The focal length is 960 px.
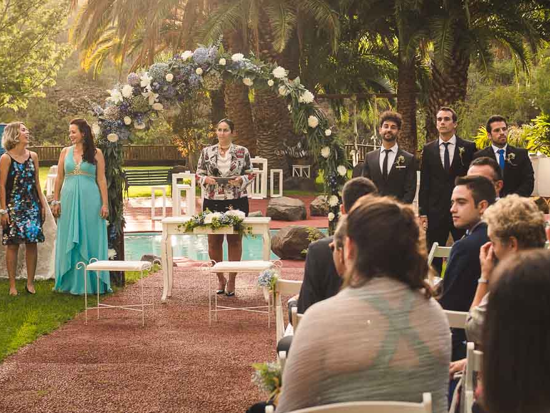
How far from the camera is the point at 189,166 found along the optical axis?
3358 cm

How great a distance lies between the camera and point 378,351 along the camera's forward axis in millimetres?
3185

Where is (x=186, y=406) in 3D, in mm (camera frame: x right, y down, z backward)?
(-600, 1362, -6535)

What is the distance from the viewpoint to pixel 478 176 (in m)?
6.45

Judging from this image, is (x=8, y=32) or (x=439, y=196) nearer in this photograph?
(x=439, y=196)

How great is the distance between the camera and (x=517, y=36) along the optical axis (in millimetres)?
22831

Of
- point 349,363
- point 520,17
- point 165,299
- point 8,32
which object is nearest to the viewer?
point 349,363

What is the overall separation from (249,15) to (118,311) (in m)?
13.1

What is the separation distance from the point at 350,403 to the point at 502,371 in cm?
87

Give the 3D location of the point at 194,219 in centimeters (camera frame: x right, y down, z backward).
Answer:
(-92, 16, -1104)

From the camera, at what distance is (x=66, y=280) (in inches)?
435

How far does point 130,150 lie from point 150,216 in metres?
16.0

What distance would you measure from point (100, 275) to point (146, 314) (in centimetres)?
146

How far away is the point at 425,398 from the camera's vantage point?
2.83 metres

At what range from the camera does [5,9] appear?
114 feet

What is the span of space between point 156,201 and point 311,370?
21.2 m

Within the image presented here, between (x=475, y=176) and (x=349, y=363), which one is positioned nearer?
(x=349, y=363)

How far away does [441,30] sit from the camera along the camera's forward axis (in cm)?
2180

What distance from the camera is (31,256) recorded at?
1107 centimetres

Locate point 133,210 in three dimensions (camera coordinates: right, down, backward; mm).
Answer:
(-3209, 99, -22048)

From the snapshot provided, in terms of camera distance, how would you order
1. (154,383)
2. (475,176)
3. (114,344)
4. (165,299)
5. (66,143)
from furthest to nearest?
(66,143)
(165,299)
(114,344)
(154,383)
(475,176)

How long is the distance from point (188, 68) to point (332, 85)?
51.4 feet

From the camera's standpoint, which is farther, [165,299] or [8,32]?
[8,32]
